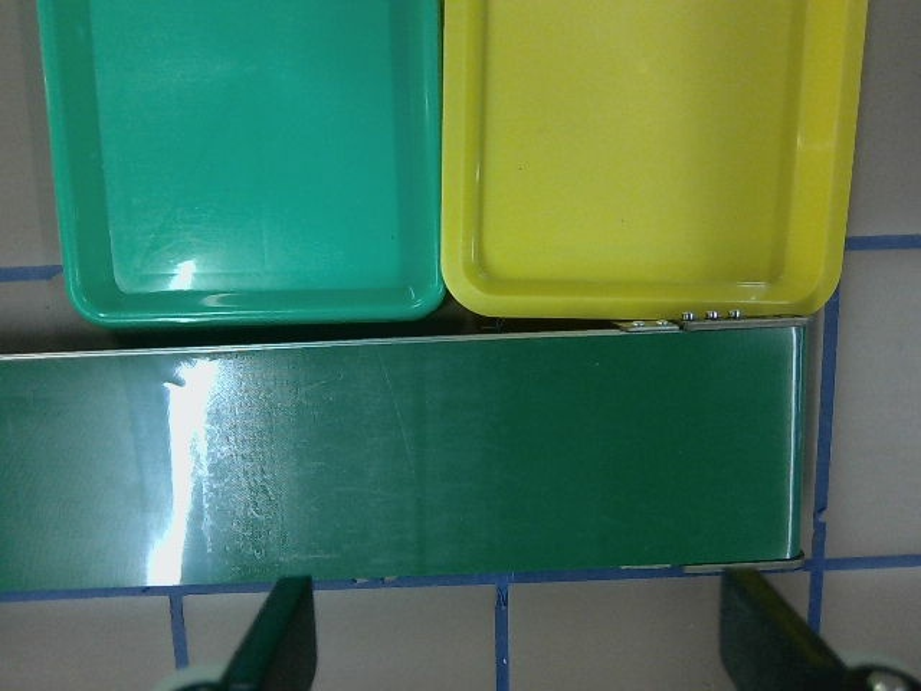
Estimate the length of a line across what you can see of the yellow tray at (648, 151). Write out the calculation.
Physical span ~ 26.1 cm
Edge pixels: (443, 159), (851, 159)
Span in the image = 851 - 443 = 408 px
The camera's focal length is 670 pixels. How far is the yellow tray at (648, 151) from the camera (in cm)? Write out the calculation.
Distance = focal length * physical span / span in the image = 670 * 26.1 / 408 = 42.9 cm
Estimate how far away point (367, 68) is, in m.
0.444
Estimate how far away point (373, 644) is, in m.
0.506
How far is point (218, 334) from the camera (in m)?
0.463
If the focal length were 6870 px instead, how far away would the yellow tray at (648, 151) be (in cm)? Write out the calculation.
Distance = focal length * physical span / span in the image = 6870 * 26.1 / 408 = 439.5 cm
